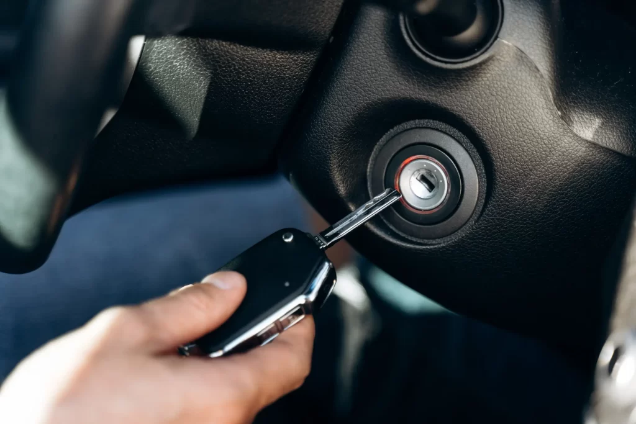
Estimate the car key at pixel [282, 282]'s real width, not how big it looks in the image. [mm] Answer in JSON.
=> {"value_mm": 37}
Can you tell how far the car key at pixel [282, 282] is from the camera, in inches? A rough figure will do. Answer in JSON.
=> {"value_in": 14}
